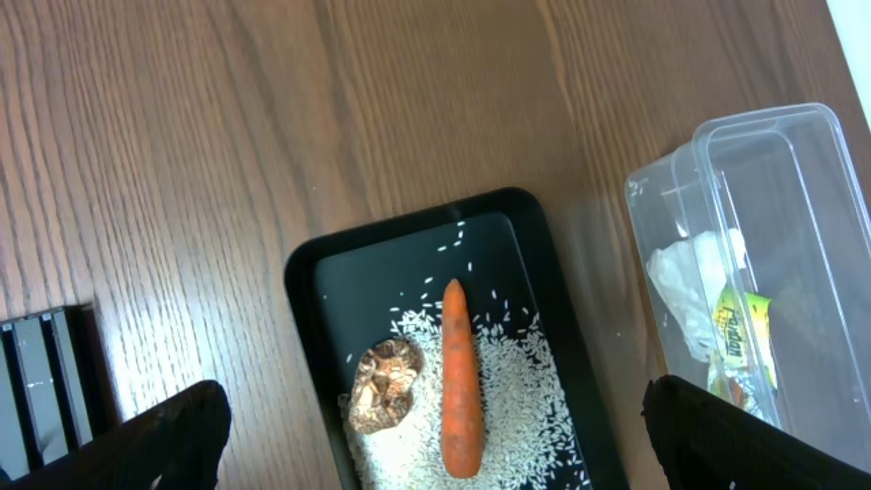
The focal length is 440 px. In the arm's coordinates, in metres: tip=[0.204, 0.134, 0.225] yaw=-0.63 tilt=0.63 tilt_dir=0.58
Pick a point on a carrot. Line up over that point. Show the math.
Carrot: pixel (460, 392)
Going straight down, the gripper lands at: (354, 332)
Error right in the image ≈ 0.073 m
Error up in the image ≈ -0.041 m
Image right, in the arm's axes = (cos(yaw), sin(yaw)) = (cos(-0.63), sin(-0.63)) = (0.808, -0.589)
Image up, in the arm's axes = (-sin(yaw), cos(yaw)) = (0.589, 0.808)
Move = error right × image right + error up × image up = 0.073 × (0.808, -0.589) + (-0.041) × (0.589, 0.808) = (0.035, -0.076) m
Goal = tip + move = (0.204, 0.134) + (0.035, -0.076) = (0.239, 0.058) m
Length of the move = √(0.035² + (-0.076)²) = 0.084 m
Lined up to begin with (within 0.02 m)? 0.084 ≥ 0.02, so no
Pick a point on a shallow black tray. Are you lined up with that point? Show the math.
Shallow black tray: pixel (358, 271)
Going straight down, the gripper lands at: (354, 332)
Error right in the image ≈ 0.002 m
Error up in the image ≈ 0.043 m
Image right, in the arm's axes = (cos(yaw), sin(yaw)) = (cos(-0.63), sin(-0.63)) = (0.808, -0.589)
Image up, in the arm's axes = (-sin(yaw), cos(yaw)) = (0.589, 0.808)
Move = error right × image right + error up × image up = 0.002 × (0.808, -0.589) + 0.043 × (0.589, 0.808) = (0.027, 0.034) m
Goal = tip + move = (0.204, 0.134) + (0.027, 0.034) = (0.231, 0.168) m
Length of the move = √(0.027² + 0.034²) = 0.043 m
Lined up (within 0.02 m)? 0.043 ≥ 0.02, so no
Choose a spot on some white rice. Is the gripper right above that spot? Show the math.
White rice: pixel (527, 422)
Going straight down, the gripper lands at: (354, 332)
Error right in the image ≈ 0.134 m
Error up in the image ≈ -0.070 m
Image right, in the arm's axes = (cos(yaw), sin(yaw)) = (cos(-0.63), sin(-0.63)) = (0.808, -0.589)
Image up, in the arm's axes = (-sin(yaw), cos(yaw)) = (0.589, 0.808)
Move = error right × image right + error up × image up = 0.134 × (0.808, -0.589) + (-0.070) × (0.589, 0.808) = (0.067, -0.135) m
Goal = tip + move = (0.204, 0.134) + (0.067, -0.135) = (0.271, -0.001) m
Length of the move = √(0.067² + (-0.135)²) = 0.151 m
Lined up (within 0.02 m)? 0.151 ≥ 0.02, so no
